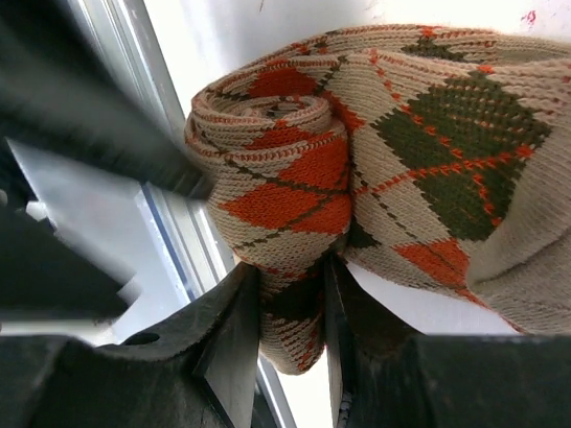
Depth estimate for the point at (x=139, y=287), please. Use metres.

0.444

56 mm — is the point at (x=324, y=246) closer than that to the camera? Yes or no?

no

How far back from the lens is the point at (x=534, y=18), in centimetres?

7.8

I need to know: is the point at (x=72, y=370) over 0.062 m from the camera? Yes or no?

no

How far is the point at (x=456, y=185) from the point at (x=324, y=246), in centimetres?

4.8

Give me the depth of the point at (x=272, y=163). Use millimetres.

102

